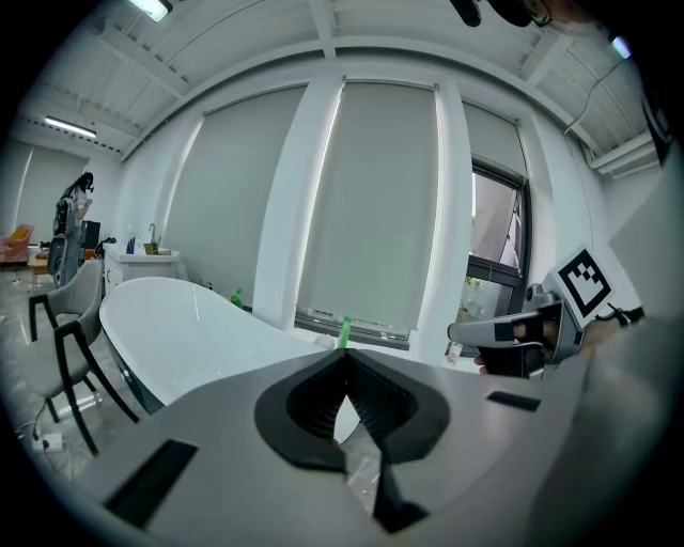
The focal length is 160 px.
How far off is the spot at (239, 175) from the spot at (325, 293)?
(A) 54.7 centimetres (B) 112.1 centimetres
B
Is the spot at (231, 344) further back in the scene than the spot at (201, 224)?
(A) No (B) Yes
A
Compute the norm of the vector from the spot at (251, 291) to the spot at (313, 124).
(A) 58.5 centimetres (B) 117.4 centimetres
B
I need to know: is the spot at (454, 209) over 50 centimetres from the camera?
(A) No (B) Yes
B
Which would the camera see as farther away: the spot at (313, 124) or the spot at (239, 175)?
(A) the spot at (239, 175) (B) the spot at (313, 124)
A
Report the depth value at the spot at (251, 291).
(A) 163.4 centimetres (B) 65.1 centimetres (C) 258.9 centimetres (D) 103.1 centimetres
D
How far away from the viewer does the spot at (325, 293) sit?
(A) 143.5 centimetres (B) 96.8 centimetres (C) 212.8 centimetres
B
